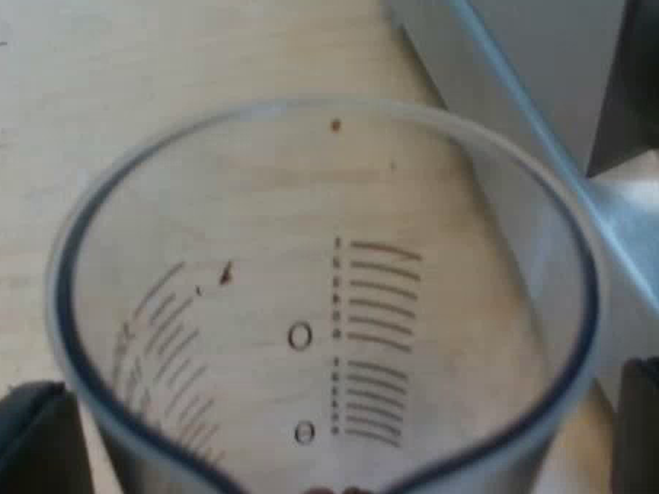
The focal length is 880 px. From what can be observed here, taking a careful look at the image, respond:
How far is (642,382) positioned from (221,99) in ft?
0.699

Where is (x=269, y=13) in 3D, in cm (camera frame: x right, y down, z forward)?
(-2.3, -9.0, 34.1)

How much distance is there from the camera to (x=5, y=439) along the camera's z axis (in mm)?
96

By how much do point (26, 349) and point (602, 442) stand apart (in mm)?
139

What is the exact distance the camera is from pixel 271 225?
0.111 m

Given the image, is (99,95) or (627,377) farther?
(99,95)

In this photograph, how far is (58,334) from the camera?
83mm

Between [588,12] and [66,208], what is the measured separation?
0.155 m

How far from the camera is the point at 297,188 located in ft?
0.353

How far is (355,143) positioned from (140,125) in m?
0.196

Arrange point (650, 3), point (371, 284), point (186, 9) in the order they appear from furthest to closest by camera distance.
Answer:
1. point (186, 9)
2. point (650, 3)
3. point (371, 284)

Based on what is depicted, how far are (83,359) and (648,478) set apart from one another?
7.1cm

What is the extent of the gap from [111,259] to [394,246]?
0.038 metres

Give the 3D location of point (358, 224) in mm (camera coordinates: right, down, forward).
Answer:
(4, -3, 112)

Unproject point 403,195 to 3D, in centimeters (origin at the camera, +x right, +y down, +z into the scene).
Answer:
(0.9, -0.6, 11.0)

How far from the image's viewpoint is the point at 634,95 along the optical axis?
0.180 meters

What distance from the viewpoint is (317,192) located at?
0.108 meters

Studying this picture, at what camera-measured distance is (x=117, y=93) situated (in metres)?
0.301

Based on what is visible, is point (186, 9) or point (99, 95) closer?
point (99, 95)

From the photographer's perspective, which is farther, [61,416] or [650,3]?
[650,3]

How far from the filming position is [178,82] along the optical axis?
30.6 centimetres

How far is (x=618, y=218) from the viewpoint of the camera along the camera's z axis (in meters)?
0.181

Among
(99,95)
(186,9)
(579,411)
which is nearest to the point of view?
(579,411)
